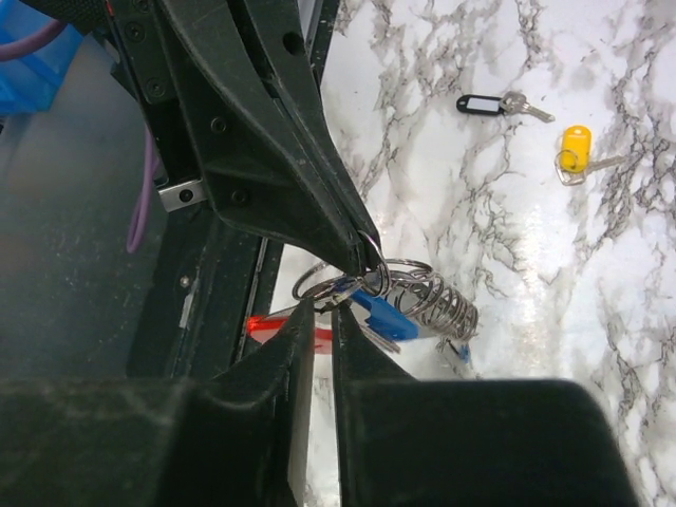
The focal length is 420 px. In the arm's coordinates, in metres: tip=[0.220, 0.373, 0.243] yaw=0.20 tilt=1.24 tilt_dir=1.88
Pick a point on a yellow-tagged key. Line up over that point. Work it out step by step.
Yellow-tagged key: at (574, 157)
Going straight down, the gripper lands at: (323, 310)
Error right in the picture ≈ 0.156 m
Error up in the picture ≈ 0.170 m
Picture right, in the arm's axes = (cos(yaw), sin(yaw)) = (cos(0.20), sin(0.20)) = (0.980, 0.199)
Picture up, in the arm's axes = (-sin(yaw), cos(yaw)) = (-0.199, 0.980)
Move = error right × picture right + error up × picture up = 0.156 × (0.980, 0.199) + 0.170 × (-0.199, 0.980) = (0.119, 0.198) m
New position = tip + move = (0.220, 0.373) + (0.119, 0.198) = (0.339, 0.571) m
Length of the move = √(0.119² + 0.198²) = 0.231 m
Lined up to begin with (within 0.02 m)? 0.231 ≥ 0.02, so no
